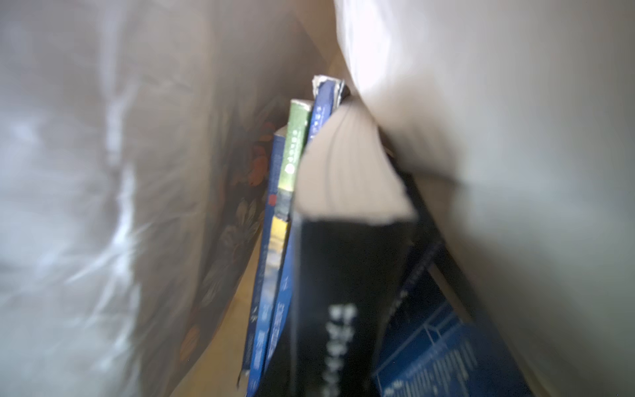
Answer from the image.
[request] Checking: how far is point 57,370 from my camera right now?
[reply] 6.4cm
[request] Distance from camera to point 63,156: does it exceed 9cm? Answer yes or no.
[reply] no
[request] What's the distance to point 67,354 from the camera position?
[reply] 6.4cm
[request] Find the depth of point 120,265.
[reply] 6.5cm
